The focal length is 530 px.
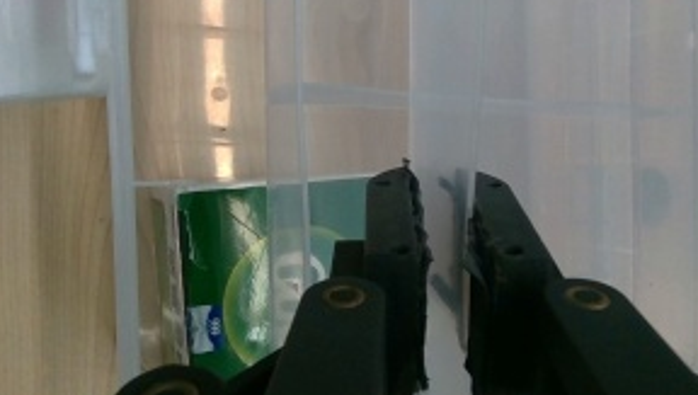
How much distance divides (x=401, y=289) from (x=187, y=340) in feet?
0.367

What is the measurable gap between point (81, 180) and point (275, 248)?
100 millimetres

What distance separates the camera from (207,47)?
0.248m

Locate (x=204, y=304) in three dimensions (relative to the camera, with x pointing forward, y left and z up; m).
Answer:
(0.172, 0.045, -0.034)

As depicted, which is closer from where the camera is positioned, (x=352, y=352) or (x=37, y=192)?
(x=352, y=352)

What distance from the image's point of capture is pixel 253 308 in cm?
17.9

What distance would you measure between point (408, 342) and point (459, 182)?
0.040 meters

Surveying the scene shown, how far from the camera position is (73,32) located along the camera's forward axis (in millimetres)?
137

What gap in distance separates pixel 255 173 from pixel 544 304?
0.204 meters

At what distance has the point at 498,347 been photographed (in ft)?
0.257

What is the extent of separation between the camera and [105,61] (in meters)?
0.138

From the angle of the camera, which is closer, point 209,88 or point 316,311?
point 316,311

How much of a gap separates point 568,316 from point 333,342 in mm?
30

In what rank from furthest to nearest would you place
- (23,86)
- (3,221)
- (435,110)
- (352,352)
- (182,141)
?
(182,141) > (3,221) > (23,86) > (435,110) > (352,352)

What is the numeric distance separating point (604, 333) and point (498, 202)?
1.38 inches

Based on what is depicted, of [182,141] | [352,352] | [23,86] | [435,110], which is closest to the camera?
[352,352]

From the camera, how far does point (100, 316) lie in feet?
0.761

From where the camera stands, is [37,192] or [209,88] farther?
[209,88]

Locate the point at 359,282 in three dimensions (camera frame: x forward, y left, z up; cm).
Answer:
(7.6, -0.2, -1.2)

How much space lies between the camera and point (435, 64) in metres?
0.111

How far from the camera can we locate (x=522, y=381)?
79 mm

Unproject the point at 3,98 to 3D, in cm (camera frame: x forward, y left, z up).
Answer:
(16.0, 10.1, 2.9)

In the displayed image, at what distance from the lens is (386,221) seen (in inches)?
3.51
